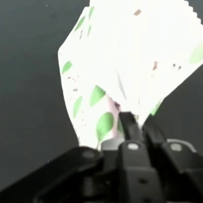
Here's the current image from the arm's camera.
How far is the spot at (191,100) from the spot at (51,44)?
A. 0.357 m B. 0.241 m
B
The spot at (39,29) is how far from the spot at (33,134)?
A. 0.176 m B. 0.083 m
A
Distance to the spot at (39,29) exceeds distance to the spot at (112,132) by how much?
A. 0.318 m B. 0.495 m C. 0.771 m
A
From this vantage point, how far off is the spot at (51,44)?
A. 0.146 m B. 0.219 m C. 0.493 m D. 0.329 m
C
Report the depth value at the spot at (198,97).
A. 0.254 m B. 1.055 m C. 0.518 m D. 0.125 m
C
